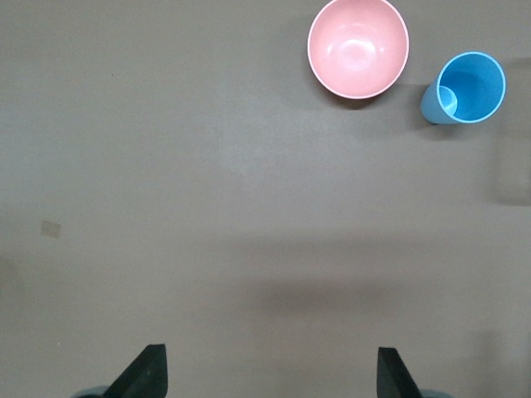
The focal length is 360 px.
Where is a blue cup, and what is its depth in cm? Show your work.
Position in the image: (462, 88)
Edge pixels: (463, 53), (463, 123)
Apparent size = 123 - 53 = 70 px
True size ≈ 9.4 cm
Depth = focal length * true size / apparent size = 360 * 9.4 / 70 = 48.3 cm
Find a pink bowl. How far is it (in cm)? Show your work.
Position in the image: (358, 47)
Edge pixels: (307, 49), (409, 49)
Apparent size = 409 - 307 = 102 px
True size ≈ 13.6 cm
Depth = focal length * true size / apparent size = 360 * 13.6 / 102 = 48.0 cm
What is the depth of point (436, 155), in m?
0.544
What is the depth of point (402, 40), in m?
0.477
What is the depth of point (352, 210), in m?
0.557
